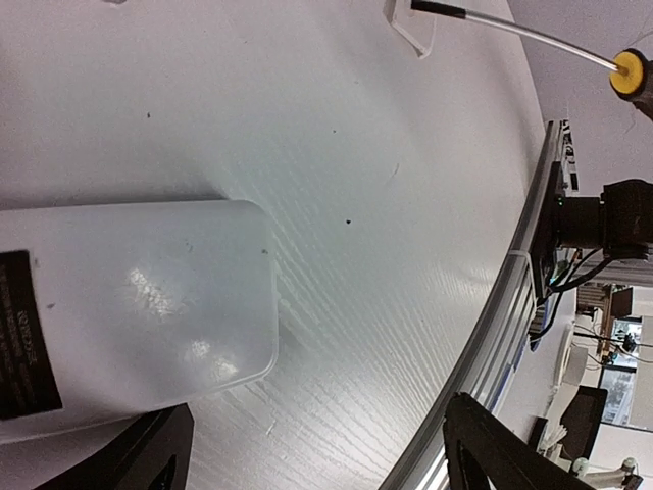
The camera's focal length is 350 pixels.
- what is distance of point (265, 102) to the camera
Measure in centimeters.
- Around 11.4 cm.
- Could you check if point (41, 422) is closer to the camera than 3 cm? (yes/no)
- No.
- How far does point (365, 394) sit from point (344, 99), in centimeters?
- Looks like 13.6 cm.
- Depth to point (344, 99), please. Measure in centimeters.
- Depth: 13.9 cm.
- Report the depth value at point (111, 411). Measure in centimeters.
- The camera is 6.8 cm from point (111, 411).
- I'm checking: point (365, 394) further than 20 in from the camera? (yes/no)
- No.
